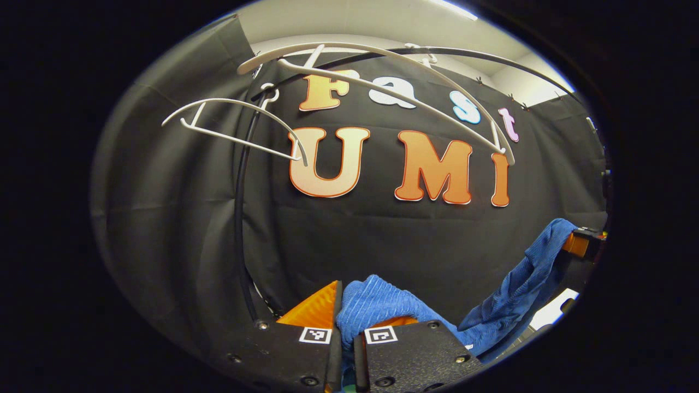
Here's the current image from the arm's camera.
What's the camera's distance to pixel x=458, y=145?

It's 0.568m away.

Say whether pixel x=209, y=182 sits closer to the lens than pixel x=431, y=93 does. Write 1 for yes and 0 for no.

1

what is distance of pixel x=378, y=164 to the camera

About 0.596m from the camera.

